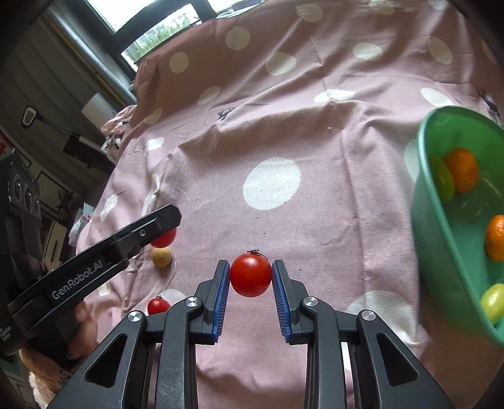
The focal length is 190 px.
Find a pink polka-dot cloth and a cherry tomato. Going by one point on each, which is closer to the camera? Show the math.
Pink polka-dot cloth: at (275, 121), depth ~ 22.7 cm
Cherry tomato: at (251, 273), depth ~ 11.0 cm
Depths: 11.0 < 22.7
Closer: cherry tomato
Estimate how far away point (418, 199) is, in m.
0.109
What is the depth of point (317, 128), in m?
0.208
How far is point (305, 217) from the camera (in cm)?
18.1
